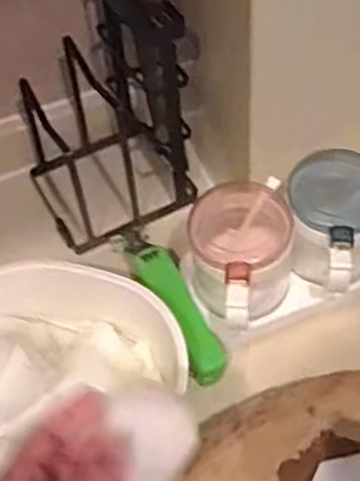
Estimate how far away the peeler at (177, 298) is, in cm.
61.1
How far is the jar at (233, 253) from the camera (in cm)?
58.0
